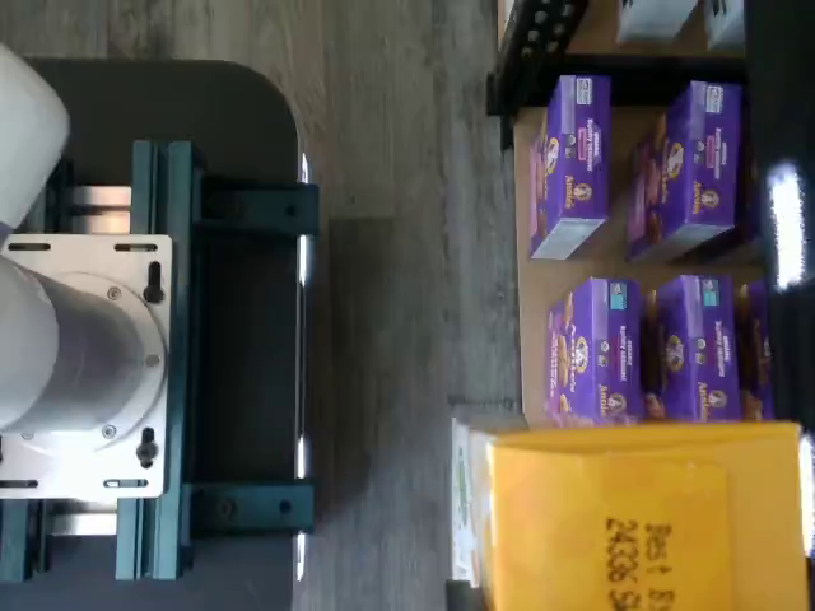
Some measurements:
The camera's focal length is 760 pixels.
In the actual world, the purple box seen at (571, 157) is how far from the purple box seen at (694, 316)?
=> 18.9 cm
